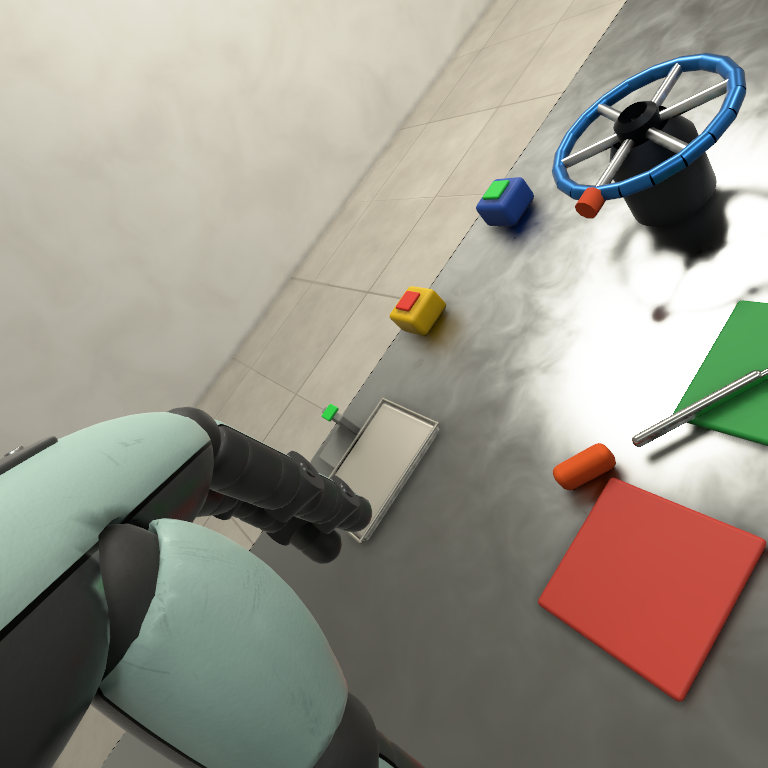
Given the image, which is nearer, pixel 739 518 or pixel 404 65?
pixel 739 518

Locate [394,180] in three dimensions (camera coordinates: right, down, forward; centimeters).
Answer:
(6.0, -116.6, 334.9)

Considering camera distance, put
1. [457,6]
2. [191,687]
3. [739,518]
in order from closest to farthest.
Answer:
[191,687], [739,518], [457,6]

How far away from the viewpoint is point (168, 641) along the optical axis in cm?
6.8

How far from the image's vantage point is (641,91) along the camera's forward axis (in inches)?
32.11

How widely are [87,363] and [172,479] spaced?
3.32 m

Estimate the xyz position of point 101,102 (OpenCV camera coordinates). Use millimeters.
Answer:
(-1364, -1359, 2823)

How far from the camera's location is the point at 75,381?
9.954 feet

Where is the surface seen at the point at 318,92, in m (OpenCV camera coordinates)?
(-0.380, -1.692, 3.392)

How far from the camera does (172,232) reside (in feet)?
10.27

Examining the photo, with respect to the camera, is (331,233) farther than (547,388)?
Yes

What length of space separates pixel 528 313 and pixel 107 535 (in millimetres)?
686

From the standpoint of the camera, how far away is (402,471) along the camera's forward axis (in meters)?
0.69

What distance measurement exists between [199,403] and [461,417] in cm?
296.1

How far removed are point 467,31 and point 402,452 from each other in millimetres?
3982

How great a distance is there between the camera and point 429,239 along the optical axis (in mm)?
2721

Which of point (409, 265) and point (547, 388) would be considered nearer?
point (547, 388)

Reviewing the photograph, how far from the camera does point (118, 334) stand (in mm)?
3096

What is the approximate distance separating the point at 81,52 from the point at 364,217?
1557 millimetres

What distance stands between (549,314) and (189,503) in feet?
2.12

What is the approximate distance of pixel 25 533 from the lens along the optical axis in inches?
2.49

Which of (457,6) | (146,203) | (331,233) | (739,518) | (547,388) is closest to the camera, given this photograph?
(739,518)

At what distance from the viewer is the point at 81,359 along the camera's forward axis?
3.03 metres
